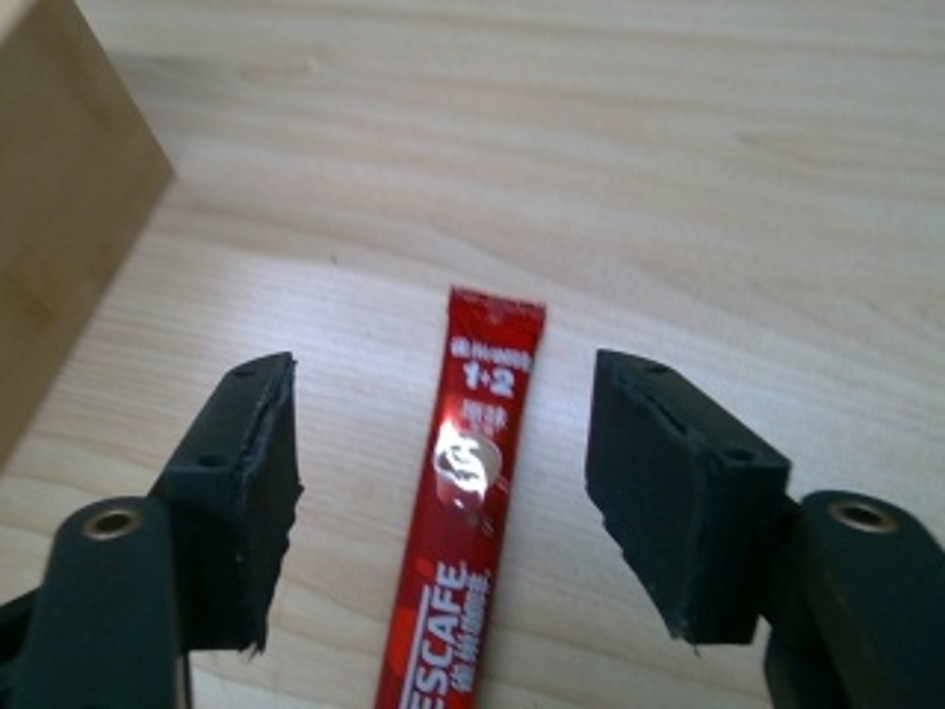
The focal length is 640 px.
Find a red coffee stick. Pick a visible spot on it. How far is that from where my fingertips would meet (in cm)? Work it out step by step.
Where the fingertips would meet: pixel (439, 391), depth ≈ 11.2 cm
Red coffee stick: pixel (459, 547), depth ≈ 14.4 cm
Ahead = object depth − fingertip depth = 14.4 − 11.2 = 3.2 cm
Right of the fingertips ≈ 0.7 cm
Down from the fingertips ≈ 3.7 cm
Distance = √(ahead² + right² + down²) = √(3.2² + 0.7² + 3.7²) = 4.9 cm
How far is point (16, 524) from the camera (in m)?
0.173
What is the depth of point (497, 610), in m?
0.149
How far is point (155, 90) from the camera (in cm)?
25.1
